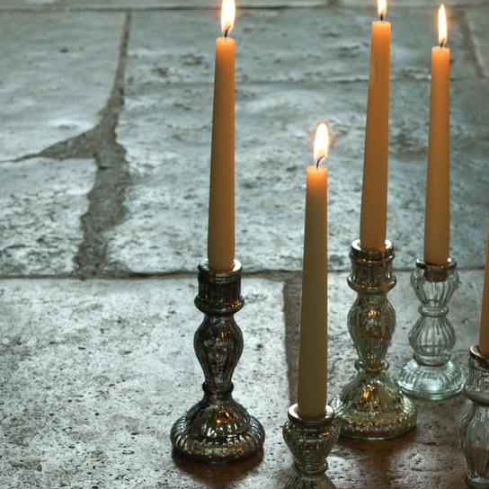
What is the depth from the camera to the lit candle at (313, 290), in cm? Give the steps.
Edge pixels: (323, 122), (311, 420)
Actual span across the view ≈ 24.0 cm
Span in the image = √((323 - 311)² + (420 - 122)²) = 298 px
Focal length ≈ 2770 px
Depth = focal length × actual span / span in the image = 2770 × 24.0 / 298 = 223.1 cm
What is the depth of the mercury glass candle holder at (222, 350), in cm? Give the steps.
Edge pixels: (205, 260), (205, 462)
Actual span across the view ≈ 17.8 cm
Span in the image = 462 - 260 = 202 px
Depth = focal length × actual span / span in the image = 2770 × 17.8 / 202 = 244.1 cm
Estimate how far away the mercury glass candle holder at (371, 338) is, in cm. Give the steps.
Edge pixels: (352, 242), (378, 440)
Actual span across the view ≈ 17.9 cm
Span in the image = √((378 - 352)² + (440 - 242)²) = 200 px
Depth = focal length × actual span / span in the image = 2770 × 17.9 / 200 = 247.9 cm
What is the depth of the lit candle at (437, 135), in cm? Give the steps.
Edge pixels: (439, 8), (439, 266)
Actual span across the view ≈ 23.3 cm
Span in the image = 266 - 8 = 258 px
Depth = focal length × actual span / span in the image = 2770 × 23.3 / 258 = 250.2 cm
